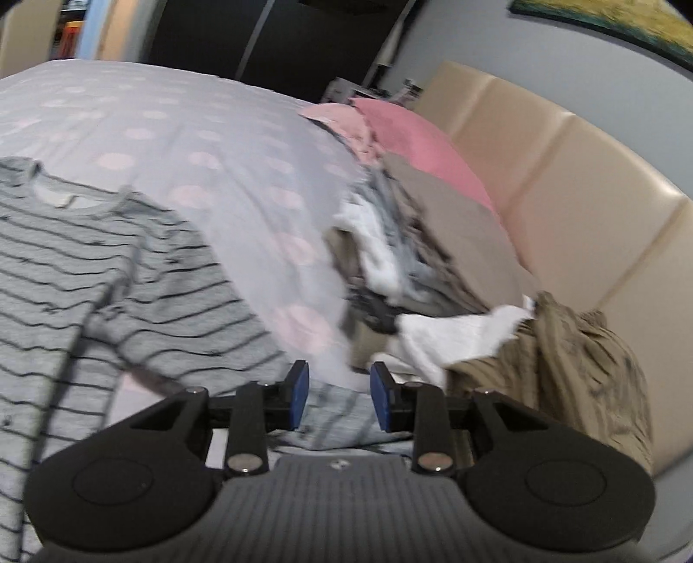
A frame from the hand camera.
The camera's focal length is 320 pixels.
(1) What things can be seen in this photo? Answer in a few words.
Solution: Bed, headboard, striped shirt, pile of clothes, pillows, gripper, part of a wall picture
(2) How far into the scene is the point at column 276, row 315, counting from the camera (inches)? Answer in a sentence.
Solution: In camera coordinates, the point at column 276, row 315 has a depth of 15.0 in.
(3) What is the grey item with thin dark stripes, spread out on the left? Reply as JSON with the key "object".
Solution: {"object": "striped shirt"}
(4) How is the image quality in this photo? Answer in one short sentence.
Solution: The picture is a little soft and grainy, but the main things are easy to make out.
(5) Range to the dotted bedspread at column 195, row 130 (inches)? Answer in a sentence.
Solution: From the viewpoint of this photo, the dotted bedspread at column 195, row 130 is 25.7 in away.
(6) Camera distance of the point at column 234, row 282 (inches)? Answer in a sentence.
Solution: The z-distance from the camera to the point at column 234, row 282 is 15.2 in.
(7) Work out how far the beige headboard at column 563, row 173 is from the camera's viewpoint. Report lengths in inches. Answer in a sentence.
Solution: The beige headboard at column 563, row 173 is at a depth of 30.1 in.
